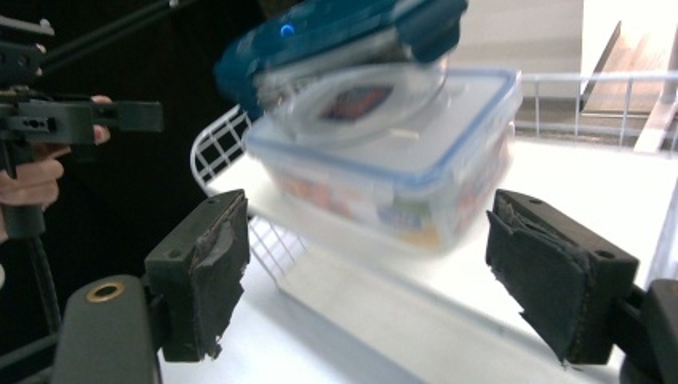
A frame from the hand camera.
Can you tell how far the point at (392,143) is from the camera?
220 mm, roughly.
Range to the box @ (400,172)?
Around 198 mm.
Camera-to-point at (557,157) range?
Somewhere near 255 mm.
